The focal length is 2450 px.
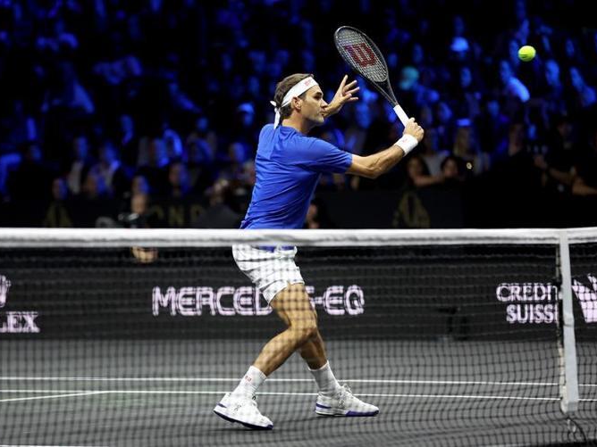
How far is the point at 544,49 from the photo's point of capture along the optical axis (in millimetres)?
28293

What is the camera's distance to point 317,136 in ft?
95.0

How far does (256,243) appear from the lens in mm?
11593

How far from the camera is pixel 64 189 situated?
30.4m

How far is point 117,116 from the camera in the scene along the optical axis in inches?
1321

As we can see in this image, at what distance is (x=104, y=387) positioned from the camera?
18.2 meters

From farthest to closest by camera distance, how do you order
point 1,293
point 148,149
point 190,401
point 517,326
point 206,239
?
point 148,149
point 1,293
point 517,326
point 190,401
point 206,239

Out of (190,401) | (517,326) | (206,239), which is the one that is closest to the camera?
(206,239)

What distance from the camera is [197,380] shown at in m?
18.6

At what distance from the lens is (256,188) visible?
13890 millimetres

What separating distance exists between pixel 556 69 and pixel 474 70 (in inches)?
58.4

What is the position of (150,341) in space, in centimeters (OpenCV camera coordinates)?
(-153, 122, 2531)

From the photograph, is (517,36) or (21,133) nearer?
(517,36)

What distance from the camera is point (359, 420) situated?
13783 millimetres

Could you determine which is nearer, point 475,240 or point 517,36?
point 475,240

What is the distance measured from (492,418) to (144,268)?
11.1 m

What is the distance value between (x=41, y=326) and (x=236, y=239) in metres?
12.7

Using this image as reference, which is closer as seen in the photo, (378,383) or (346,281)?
(378,383)

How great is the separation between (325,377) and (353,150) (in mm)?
14723

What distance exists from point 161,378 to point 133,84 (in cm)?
1522

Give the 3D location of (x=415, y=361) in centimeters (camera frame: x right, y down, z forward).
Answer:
(98, 116, 2047)

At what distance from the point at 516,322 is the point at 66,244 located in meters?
9.29

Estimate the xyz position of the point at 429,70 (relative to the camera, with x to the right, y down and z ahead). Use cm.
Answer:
(160, -186, 2982)
